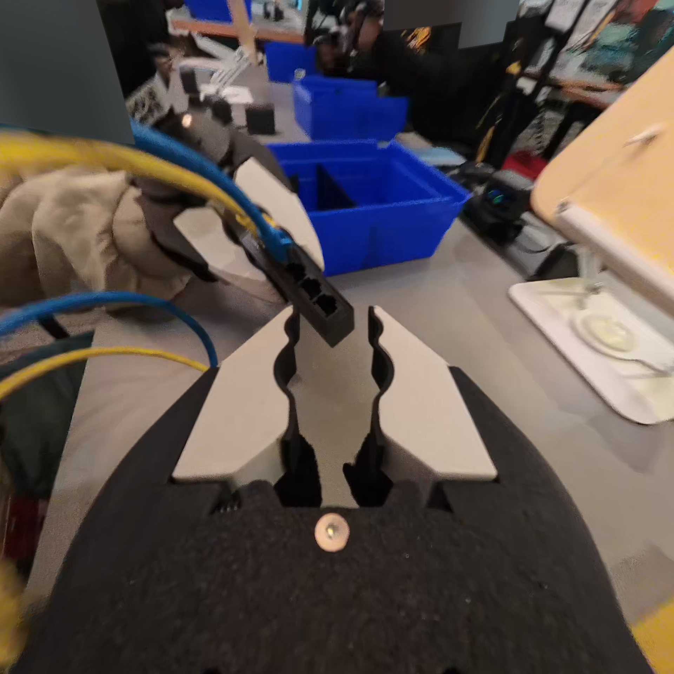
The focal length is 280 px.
Length of the straight line joining point (x=337, y=66) and point (x=638, y=308)?
A. 47.3 inches
B. 25.1 inches
Answer: A.
Distance of point (x=495, y=208) from the lens?
A. 20.1 inches
B. 10.2 inches
C. 5.2 inches
Answer: A.
More than 10 inches between the camera and point (x=476, y=248)?
A. Yes
B. No
Answer: A.
Need depth of point (x=337, y=66) from the camera.
A. 11.3 inches
B. 40.3 inches
C. 21.4 inches
D. 76.1 inches
Answer: B.
depth from camera for point (x=569, y=105)
A. 56.4 inches
B. 116.4 inches
Answer: B.
